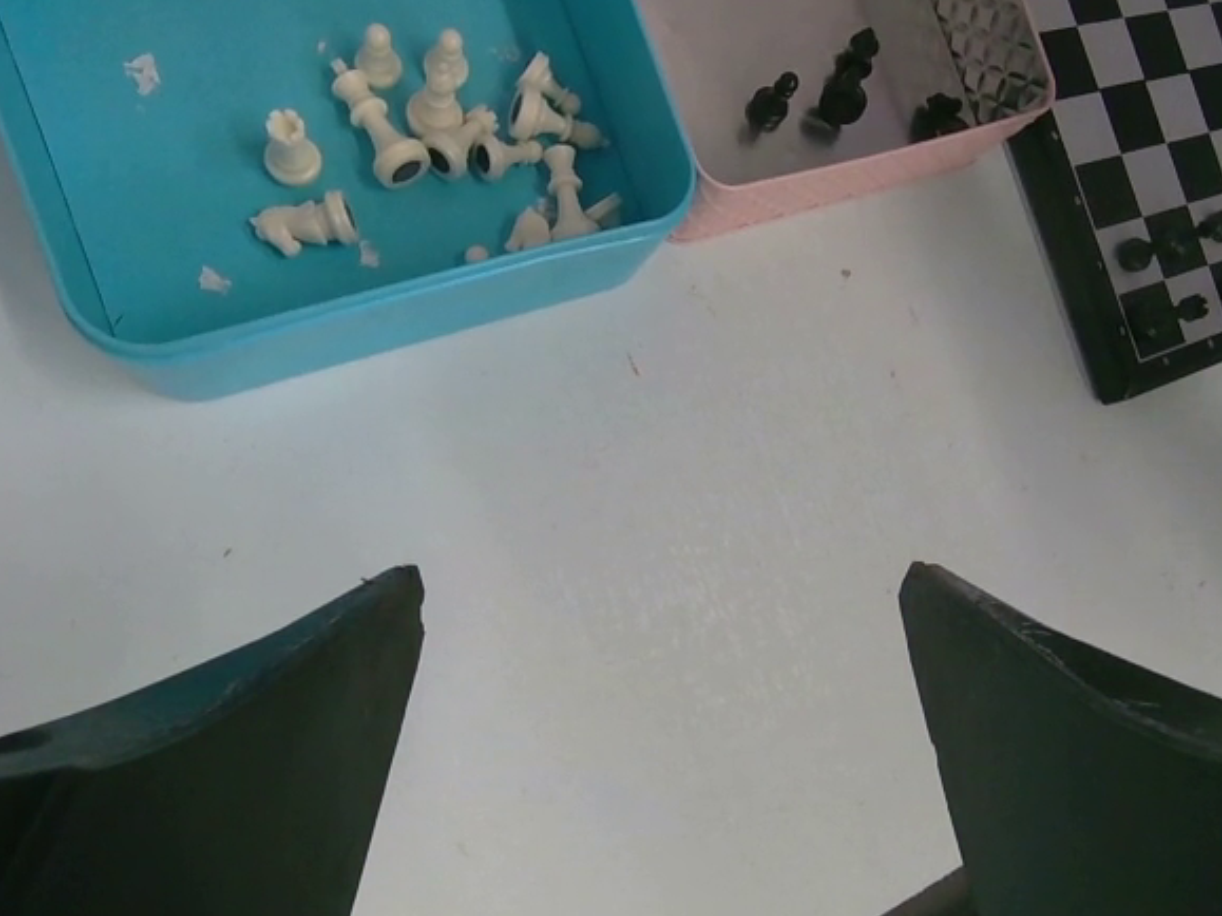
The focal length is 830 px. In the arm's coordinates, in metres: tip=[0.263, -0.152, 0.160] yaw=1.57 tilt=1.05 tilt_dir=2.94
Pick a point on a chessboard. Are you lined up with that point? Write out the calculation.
Chessboard: at (1176, 172)
Spot straight below the gripper: (527, 573)
Gap right in the picture: about 0.311 m
Gap up in the picture: about 0.192 m
Picture right, in the arm's axes = (cos(yaw), sin(yaw)) = (cos(1.57), sin(1.57)) = (0.001, 1.000)
Picture up, in the arm's axes = (-sin(yaw), cos(yaw)) = (-1.000, 0.001)
Move = gap right * picture right + gap up * picture up = 0.311 * (0.001, 1.000) + 0.192 * (-1.000, 0.001) = (-0.192, 0.311) m
Goal = tip + move = (0.263, -0.152) + (-0.192, 0.311) = (0.071, 0.159) m
Length of the move = sqrt((-0.192)^2 + 0.311^2) = 0.365 m
Lined up (within 0.02 m)? 0.365 >= 0.02, so no
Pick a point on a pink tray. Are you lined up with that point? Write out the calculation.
Pink tray: at (735, 20)
Spot straight below the gripper: (527, 573)
Gap right in the picture: about 0.083 m
Gap up in the picture: about 0.229 m
Picture right, in the arm's axes = (cos(yaw), sin(yaw)) = (cos(1.57), sin(1.57)) = (0.001, 1.000)
Picture up, in the arm's axes = (-sin(yaw), cos(yaw)) = (-1.000, 0.001)
Move = gap right * picture right + gap up * picture up = 0.083 * (0.001, 1.000) + 0.229 * (-1.000, 0.001) = (-0.229, 0.083) m
Goal = tip + move = (0.263, -0.152) + (-0.229, 0.083) = (0.034, -0.069) m
Length of the move = sqrt((-0.229)^2 + 0.083^2) = 0.244 m
Lined up (within 0.02 m)? 0.244 >= 0.02, so no
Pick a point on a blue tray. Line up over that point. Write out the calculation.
Blue tray: at (144, 186)
Spot straight below the gripper: (527, 573)
Gap right in the picture: about -0.126 m
Gap up in the picture: about 0.125 m
Picture right, in the arm's axes = (cos(yaw), sin(yaw)) = (cos(1.57), sin(1.57)) = (0.001, 1.000)
Picture up, in the arm's axes = (-sin(yaw), cos(yaw)) = (-1.000, 0.001)
Move = gap right * picture right + gap up * picture up = -0.126 * (0.001, 1.000) + 0.125 * (-1.000, 0.001) = (-0.125, -0.126) m
Goal = tip + move = (0.263, -0.152) + (-0.125, -0.126) = (0.138, -0.278) m
Length of the move = sqrt((-0.125)^2 + (-0.126)^2) = 0.177 m
Lined up before moving (within 0.02 m)? 0.177 >= 0.02, so no
